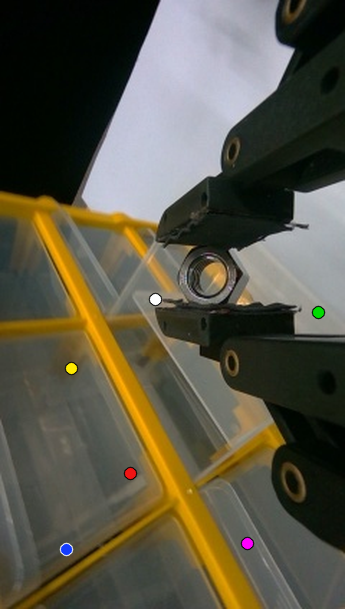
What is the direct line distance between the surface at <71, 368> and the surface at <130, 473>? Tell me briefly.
It's about 6.8 cm.
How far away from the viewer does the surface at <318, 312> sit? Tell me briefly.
Its depth is about 31.2 cm.
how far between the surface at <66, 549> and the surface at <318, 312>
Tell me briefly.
roughly 28.1 cm
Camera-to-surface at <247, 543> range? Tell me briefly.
15.4 cm, roughly.
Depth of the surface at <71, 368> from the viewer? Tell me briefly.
Approximately 18.8 cm.
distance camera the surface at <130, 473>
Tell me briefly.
Approximately 16.1 cm.
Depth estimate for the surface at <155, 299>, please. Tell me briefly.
Approximately 21.9 cm.
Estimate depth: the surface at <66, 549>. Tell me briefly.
Depth: 12.7 cm.
